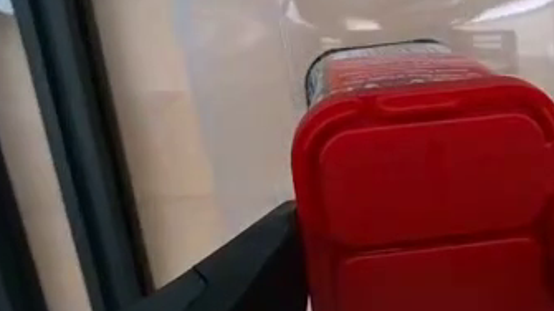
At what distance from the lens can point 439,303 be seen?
9.0 cm

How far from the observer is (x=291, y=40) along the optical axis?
21.9 cm

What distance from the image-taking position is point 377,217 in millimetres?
86

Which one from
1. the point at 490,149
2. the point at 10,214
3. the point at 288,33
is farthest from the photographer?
the point at 10,214

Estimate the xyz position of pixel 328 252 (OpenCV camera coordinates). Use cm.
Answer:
(0.9, 1.6, 8.9)

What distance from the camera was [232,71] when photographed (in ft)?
0.748

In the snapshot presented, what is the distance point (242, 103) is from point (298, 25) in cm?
4.1

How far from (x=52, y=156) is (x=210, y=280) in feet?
0.583

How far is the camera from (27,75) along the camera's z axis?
24.4 centimetres

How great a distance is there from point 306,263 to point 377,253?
0.51 inches

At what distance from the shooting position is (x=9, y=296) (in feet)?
0.846

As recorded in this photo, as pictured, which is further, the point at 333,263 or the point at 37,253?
the point at 37,253

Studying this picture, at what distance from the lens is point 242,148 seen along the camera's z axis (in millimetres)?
237

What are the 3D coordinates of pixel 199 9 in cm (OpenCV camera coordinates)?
(-3.0, -5.9, 22.3)

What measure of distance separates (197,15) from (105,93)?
50 millimetres

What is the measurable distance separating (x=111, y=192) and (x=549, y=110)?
19.2cm

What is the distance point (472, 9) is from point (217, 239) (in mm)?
150

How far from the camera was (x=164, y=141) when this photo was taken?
24.4cm

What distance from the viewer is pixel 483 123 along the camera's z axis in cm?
8.0

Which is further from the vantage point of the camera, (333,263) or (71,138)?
(71,138)

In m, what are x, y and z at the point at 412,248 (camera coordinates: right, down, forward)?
(0.023, 0.016, 0.087)

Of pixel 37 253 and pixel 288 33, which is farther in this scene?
pixel 37 253

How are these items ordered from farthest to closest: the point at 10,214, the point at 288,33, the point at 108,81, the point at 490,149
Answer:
the point at 10,214 > the point at 108,81 > the point at 288,33 > the point at 490,149
